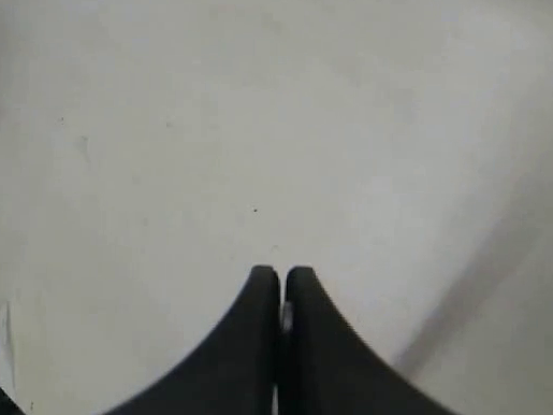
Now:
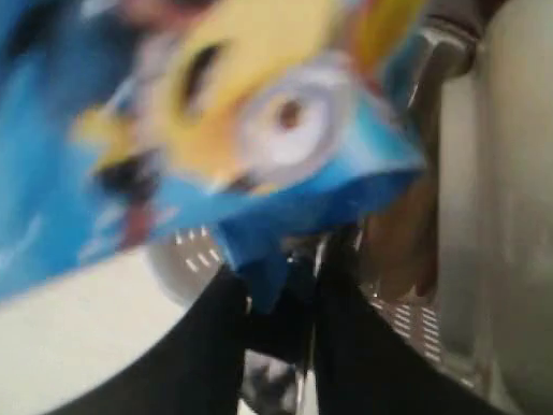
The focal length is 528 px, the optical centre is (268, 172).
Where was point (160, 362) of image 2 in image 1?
on the gripper
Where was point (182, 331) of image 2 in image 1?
on the gripper
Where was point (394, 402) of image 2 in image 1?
on the gripper
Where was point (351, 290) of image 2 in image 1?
on the gripper
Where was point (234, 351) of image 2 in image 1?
on the gripper
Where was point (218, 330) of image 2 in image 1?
on the gripper
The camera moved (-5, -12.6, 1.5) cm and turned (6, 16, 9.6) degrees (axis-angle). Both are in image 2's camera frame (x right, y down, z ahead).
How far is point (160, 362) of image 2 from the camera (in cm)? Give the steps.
In image 1: it moves with the camera, so can't triangulate
Depth by eye ~ 7.5 cm
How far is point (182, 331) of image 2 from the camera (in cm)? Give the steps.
In image 1: it moves with the camera, so can't triangulate
Depth by eye ~ 8.6 cm
